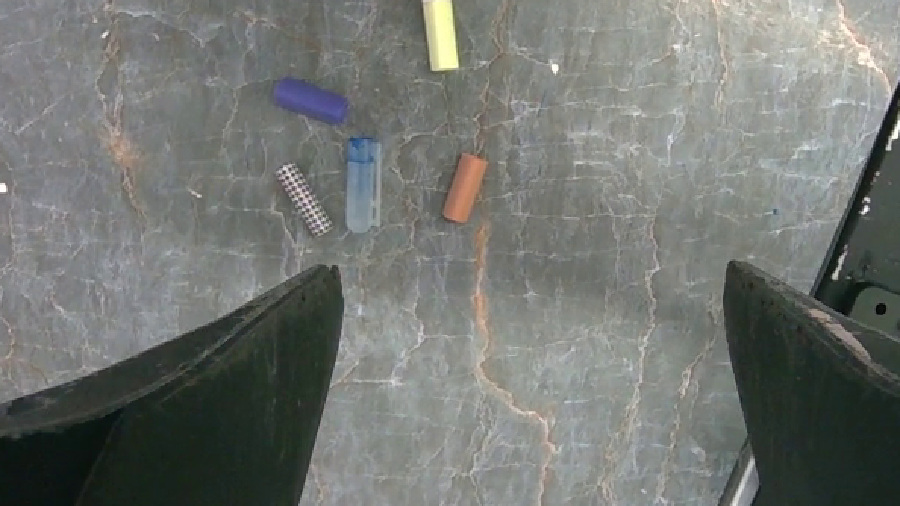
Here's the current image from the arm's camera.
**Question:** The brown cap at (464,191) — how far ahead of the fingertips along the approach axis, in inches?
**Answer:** About 4.4 in.

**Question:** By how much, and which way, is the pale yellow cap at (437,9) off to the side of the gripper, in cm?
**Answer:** Left 4.2 cm.

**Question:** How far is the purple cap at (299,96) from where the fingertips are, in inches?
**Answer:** About 7.2 in.

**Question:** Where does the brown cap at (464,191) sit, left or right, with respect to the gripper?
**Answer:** Left.

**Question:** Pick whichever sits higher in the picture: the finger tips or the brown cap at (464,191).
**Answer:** The brown cap at (464,191).

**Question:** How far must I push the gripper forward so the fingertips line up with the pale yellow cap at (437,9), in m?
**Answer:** About 0.166 m.

